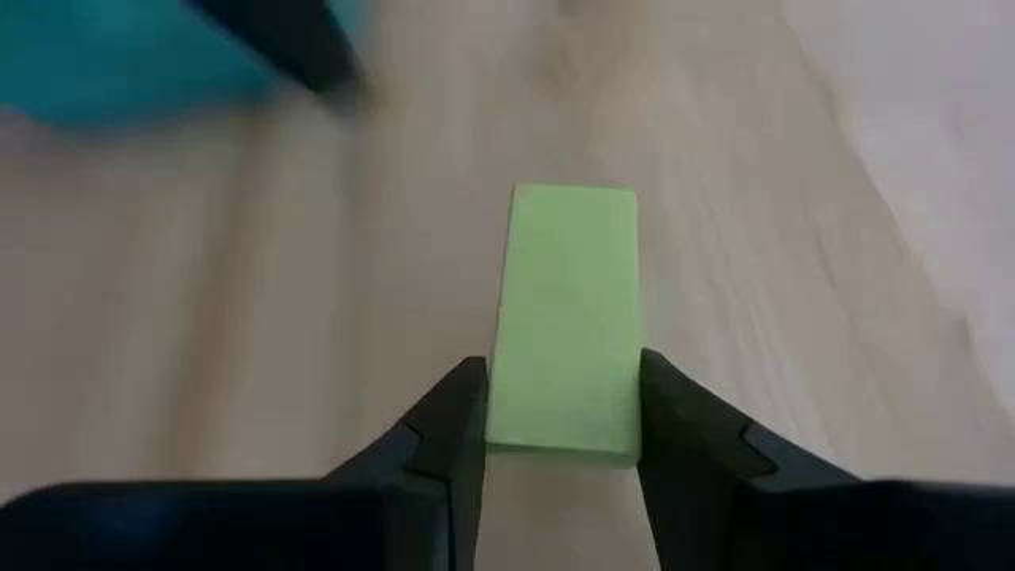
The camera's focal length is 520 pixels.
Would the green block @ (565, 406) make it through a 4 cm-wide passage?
yes
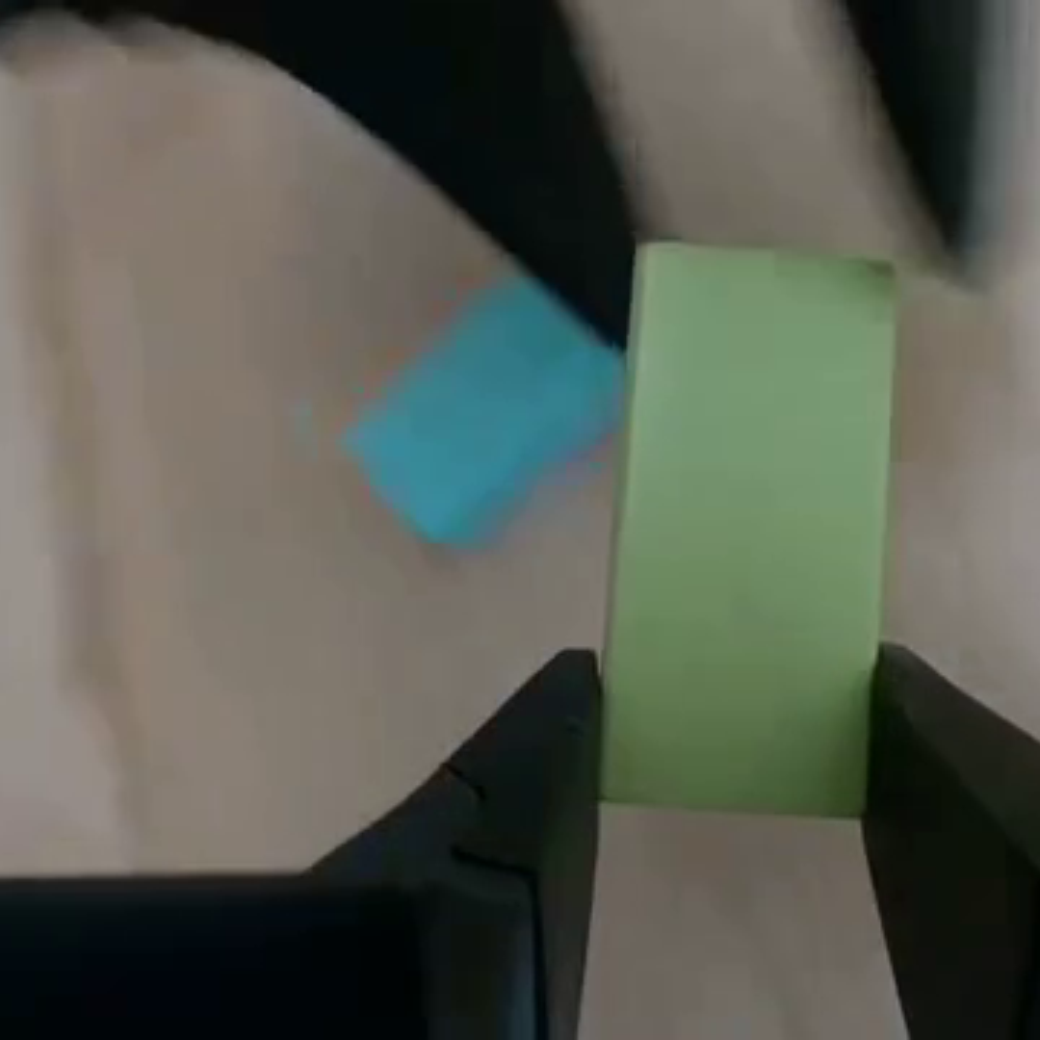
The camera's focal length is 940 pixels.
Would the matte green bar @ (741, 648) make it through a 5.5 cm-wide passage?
yes
